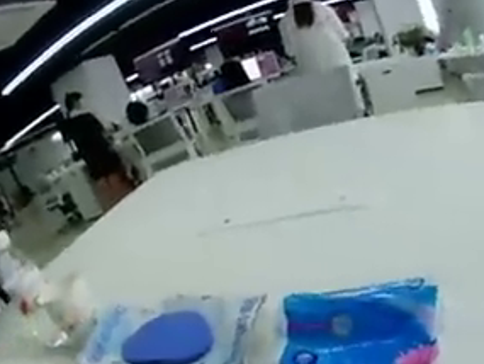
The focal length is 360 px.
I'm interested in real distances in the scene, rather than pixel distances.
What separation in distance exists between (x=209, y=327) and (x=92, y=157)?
360.2 centimetres

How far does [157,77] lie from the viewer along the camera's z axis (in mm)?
3660

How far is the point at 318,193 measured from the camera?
0.601 metres

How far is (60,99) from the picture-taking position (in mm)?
5148

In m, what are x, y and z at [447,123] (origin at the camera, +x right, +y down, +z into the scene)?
(0.491, -0.168, 0.761)

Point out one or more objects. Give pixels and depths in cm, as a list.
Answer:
- bottle [27,291]: 39.3 cm
- packet [170,339]: 33.6 cm
- table [238,254]: 49.0 cm
- blue wipes pack [360,331]: 26.1 cm

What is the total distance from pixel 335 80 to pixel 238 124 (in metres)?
1.457

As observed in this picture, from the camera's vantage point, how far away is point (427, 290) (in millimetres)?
247

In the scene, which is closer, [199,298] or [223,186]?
[199,298]

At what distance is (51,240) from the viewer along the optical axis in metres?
4.256

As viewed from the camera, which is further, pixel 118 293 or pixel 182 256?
pixel 182 256

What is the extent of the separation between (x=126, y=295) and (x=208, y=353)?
233mm

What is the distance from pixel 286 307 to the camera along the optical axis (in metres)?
0.280

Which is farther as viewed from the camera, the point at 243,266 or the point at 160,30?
the point at 160,30

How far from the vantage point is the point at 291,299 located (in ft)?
0.919

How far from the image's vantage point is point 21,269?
15.58 inches

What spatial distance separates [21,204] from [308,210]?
567.4 cm

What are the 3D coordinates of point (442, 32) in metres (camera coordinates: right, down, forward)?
(2.819, -2.315, 4.268)
